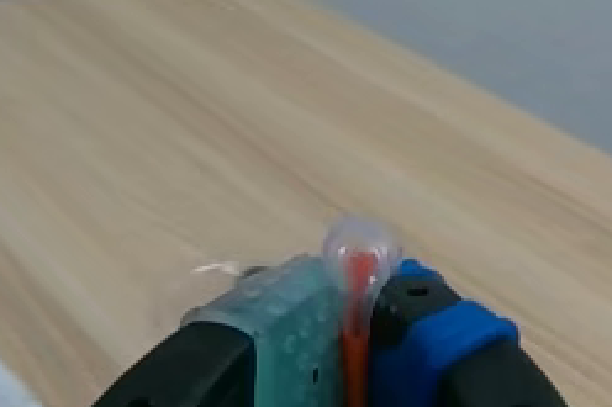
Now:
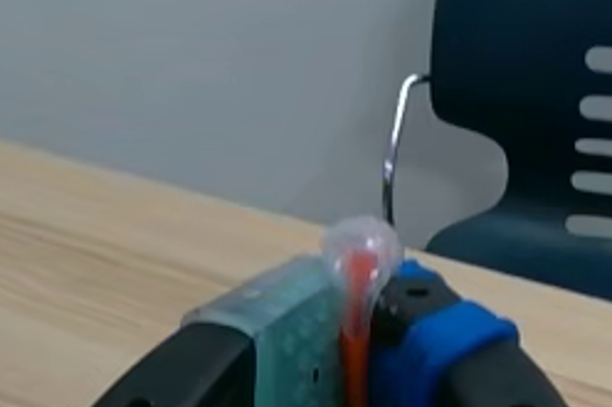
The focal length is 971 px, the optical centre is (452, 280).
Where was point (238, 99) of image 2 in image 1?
out of view
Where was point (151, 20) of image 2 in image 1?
[596, 2]
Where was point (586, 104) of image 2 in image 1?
out of view
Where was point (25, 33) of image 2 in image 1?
out of view
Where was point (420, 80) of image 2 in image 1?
out of view
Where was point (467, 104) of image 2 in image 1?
out of view
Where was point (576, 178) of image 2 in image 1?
out of view
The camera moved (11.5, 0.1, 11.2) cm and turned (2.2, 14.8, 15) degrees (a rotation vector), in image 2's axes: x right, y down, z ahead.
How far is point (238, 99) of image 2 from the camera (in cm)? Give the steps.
In image 1: out of view, so can't triangulate
Estimated depth ~ 109.5 cm
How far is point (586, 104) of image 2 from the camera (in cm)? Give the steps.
In image 1: out of view, so can't triangulate
Estimated depth ~ 102.1 cm
